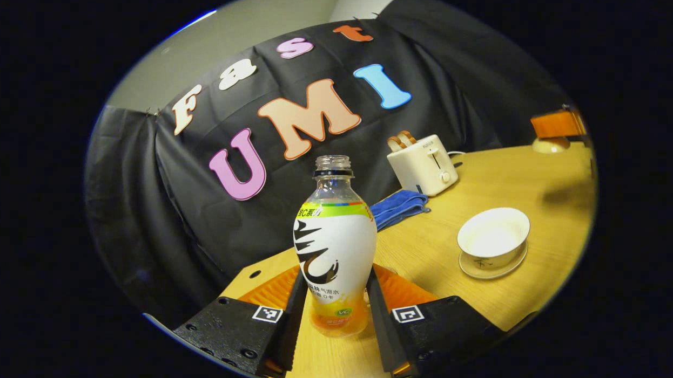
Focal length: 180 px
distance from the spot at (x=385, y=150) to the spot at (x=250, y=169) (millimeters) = 534
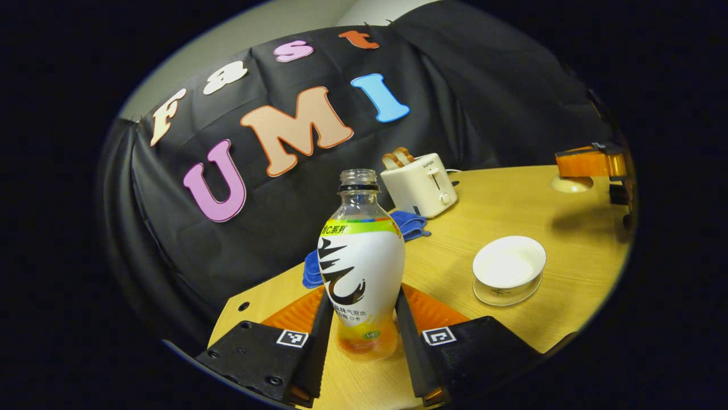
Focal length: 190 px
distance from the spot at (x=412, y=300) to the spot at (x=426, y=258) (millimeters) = 210
